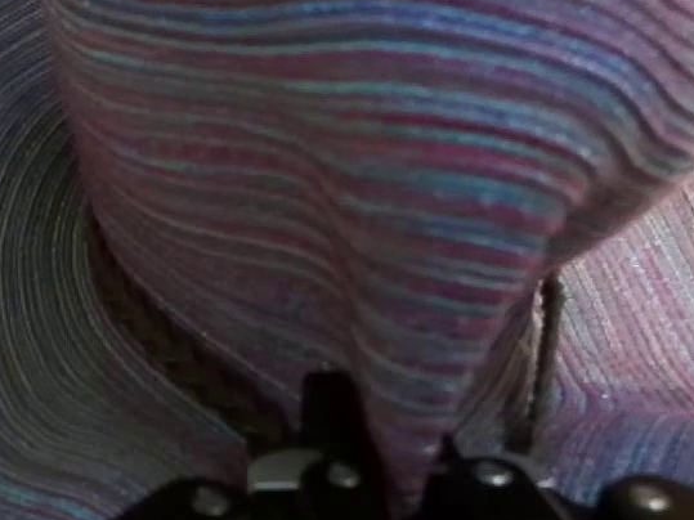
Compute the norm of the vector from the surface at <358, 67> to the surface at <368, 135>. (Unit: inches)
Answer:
Roughly 0.4 inches.
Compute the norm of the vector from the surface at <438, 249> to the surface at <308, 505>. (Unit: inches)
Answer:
Roughly 1.7 inches.
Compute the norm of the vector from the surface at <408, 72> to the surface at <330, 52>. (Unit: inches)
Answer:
Roughly 0.5 inches.
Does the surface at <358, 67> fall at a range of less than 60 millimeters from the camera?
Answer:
no
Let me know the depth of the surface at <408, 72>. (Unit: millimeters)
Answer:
138 millimeters or so.
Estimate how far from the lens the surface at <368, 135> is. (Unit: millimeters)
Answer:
Its depth is about 141 millimeters.
